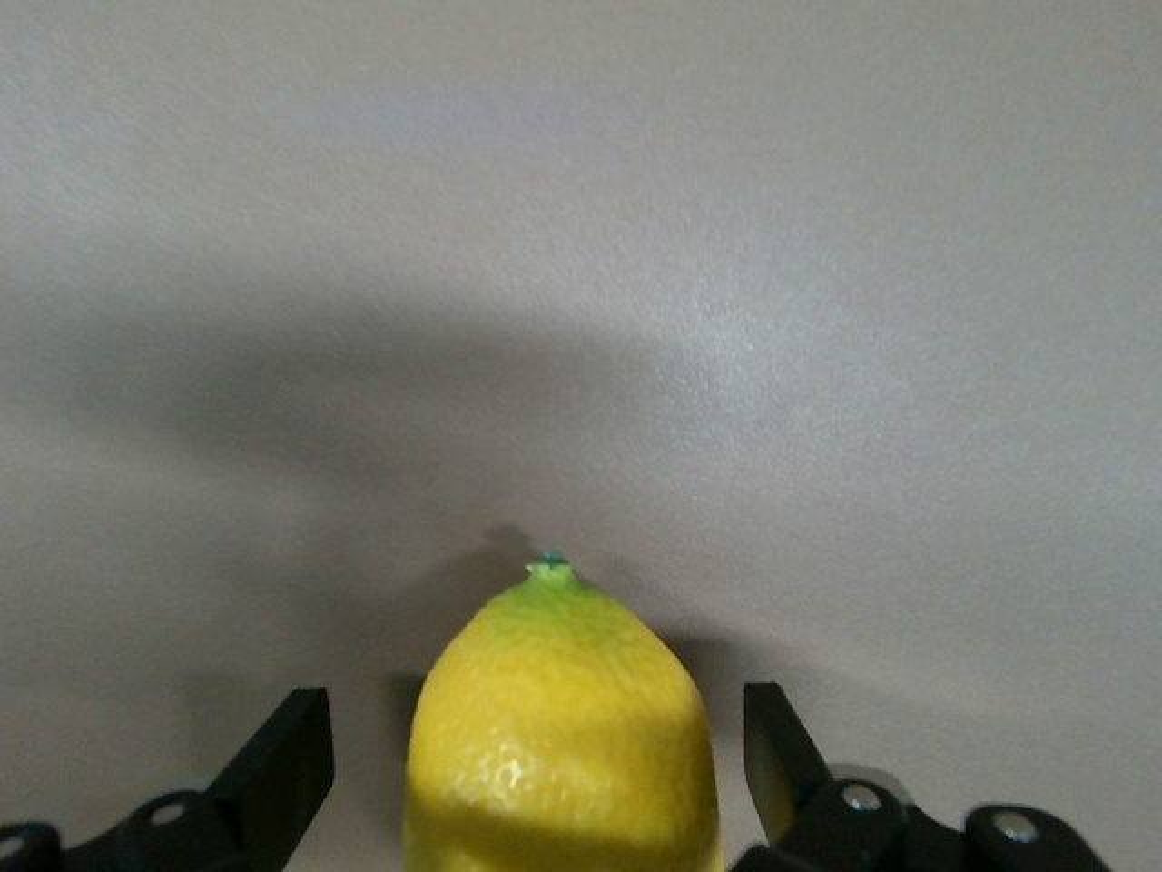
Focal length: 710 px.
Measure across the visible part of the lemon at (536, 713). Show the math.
Real size ≈ 5.0 cm
Opposite edges: (416, 713), (703, 713)
Size in the image = 703 - 416 = 287 px
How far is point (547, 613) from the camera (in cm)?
12.4
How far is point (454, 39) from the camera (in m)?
0.144
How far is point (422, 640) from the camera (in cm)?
15.9
